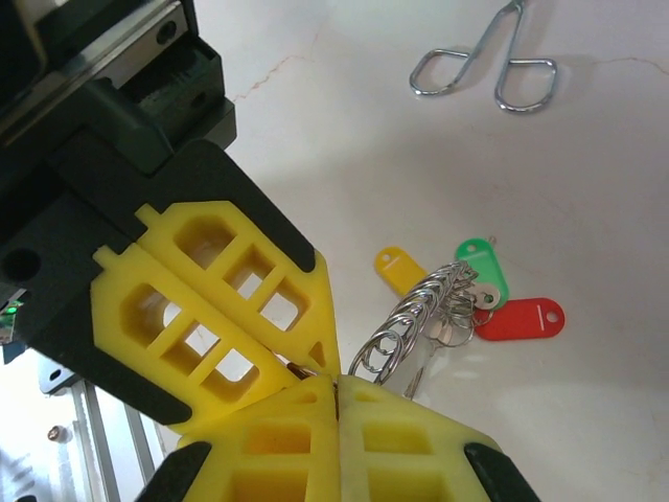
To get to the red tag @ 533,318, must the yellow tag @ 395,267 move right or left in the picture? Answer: Right
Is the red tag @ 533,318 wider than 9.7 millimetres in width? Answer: Yes
